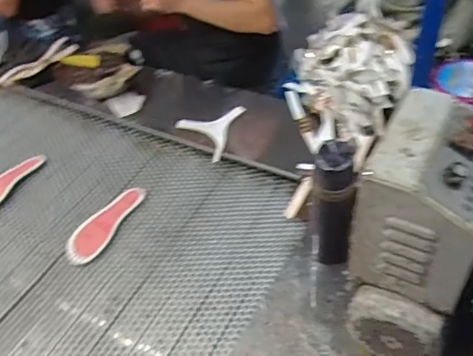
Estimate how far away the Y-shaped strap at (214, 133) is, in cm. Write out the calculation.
Edge pixels: (175, 127), (246, 109)
Real span ≈ 18.3 cm
Span in the image = √((246 − 175)² + (127 − 109)²) = 73 px
Focal length ≈ 480 px
Distance from the camera = focal length × real span ÷ span in the image = 480 × 18.3 ÷ 73 = 120.3 cm
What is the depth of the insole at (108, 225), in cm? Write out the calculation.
Edge pixels: (69, 262), (143, 188)
Real span ≈ 22.8 cm
Span in the image = √((143 − 69)² + (262 − 188)²) = 105 px
Distance from the camera = focal length × real span ÷ span in the image = 480 × 22.8 ÷ 105 = 104.2 cm
